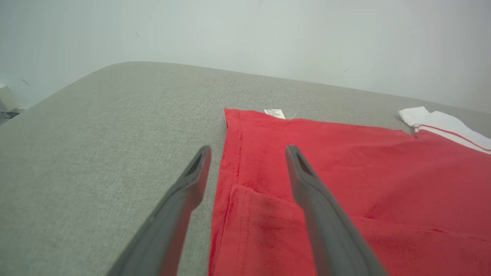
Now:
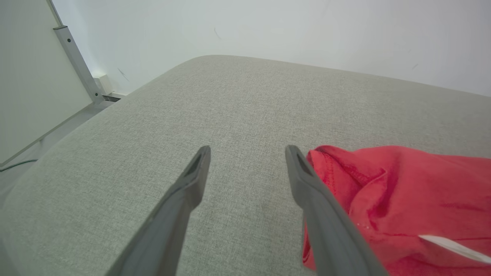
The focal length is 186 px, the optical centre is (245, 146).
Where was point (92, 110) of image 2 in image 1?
out of view
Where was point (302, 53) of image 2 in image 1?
[237, 59]
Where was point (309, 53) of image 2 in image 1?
[244, 59]
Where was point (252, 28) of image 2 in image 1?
[180, 31]
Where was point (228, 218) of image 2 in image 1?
out of view
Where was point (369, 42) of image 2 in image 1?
[300, 50]
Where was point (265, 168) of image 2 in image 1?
hidden
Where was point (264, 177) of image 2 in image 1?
hidden
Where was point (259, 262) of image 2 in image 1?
out of view
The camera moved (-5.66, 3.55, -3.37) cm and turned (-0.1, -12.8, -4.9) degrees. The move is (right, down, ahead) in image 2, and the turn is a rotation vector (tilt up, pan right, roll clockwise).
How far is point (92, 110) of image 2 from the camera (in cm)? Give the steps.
In image 1: out of view, so can't triangulate
Depth ≈ 72.7 cm
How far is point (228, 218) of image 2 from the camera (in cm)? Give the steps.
In image 1: out of view, so can't triangulate
Depth ≈ 15.9 cm
